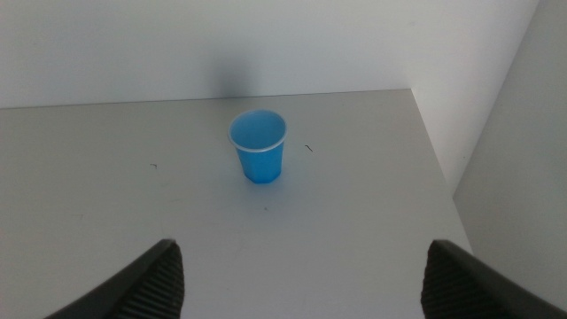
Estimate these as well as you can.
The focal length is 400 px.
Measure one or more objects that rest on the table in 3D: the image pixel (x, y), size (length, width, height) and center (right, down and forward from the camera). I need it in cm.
- blue cup: [258, 137]; [6.6, 6.5, 7.6]; [-3.1, -0.8, 50.6] cm

